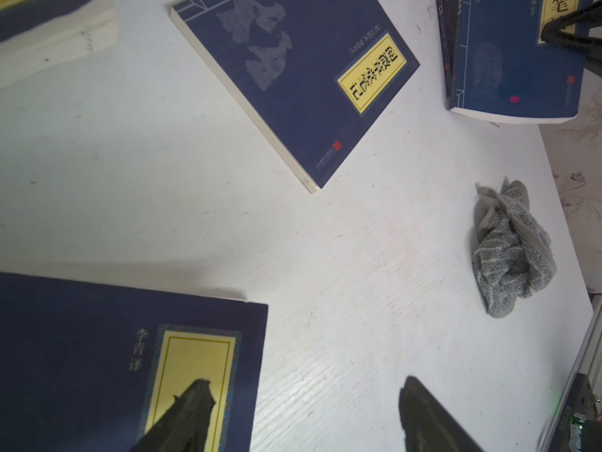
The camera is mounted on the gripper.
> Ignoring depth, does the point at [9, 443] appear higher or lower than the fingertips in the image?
In the image, the point at [9, 443] appears lower than the fingertips.
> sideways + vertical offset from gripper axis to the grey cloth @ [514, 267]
To line the gripper up with the grey cloth @ [514, 267] in its own frame, it should move 218 millimeters right and 70 millimeters down.
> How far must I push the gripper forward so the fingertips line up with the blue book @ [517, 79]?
For the fingertips to be even with the blue book @ [517, 79], the arm must advance 298 millimeters.
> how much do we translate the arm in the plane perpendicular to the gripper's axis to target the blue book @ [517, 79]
To face the blue book @ [517, 79] head-on, the hand should translate 243 millimeters right and 97 millimeters up.
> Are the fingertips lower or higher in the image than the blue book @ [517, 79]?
The fingertips are lower in the image.
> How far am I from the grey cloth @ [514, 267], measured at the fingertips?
Measured from the fingertips, the grey cloth is 292 millimeters away.
